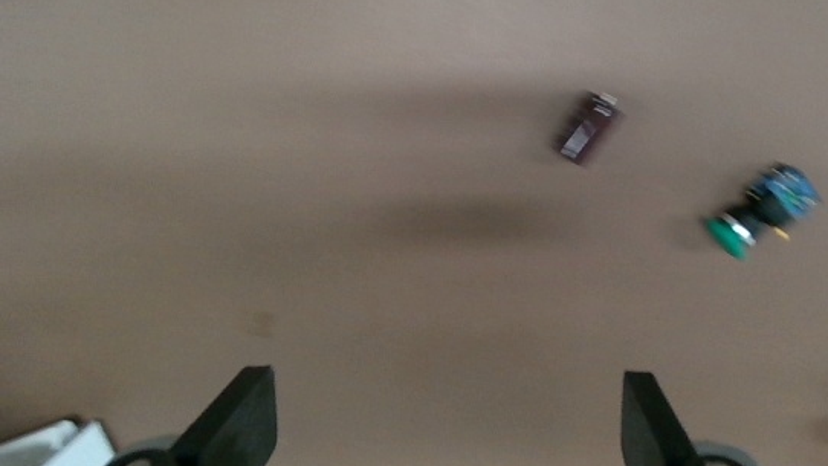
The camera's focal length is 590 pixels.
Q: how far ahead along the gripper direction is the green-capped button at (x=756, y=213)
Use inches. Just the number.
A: 11.5
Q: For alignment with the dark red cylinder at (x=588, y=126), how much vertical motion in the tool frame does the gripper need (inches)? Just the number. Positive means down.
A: -2.3
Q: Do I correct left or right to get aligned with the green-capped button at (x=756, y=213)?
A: right
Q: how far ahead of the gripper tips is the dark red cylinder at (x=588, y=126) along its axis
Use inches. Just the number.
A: 11.3
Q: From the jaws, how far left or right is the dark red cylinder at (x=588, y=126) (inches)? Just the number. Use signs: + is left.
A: -3.4
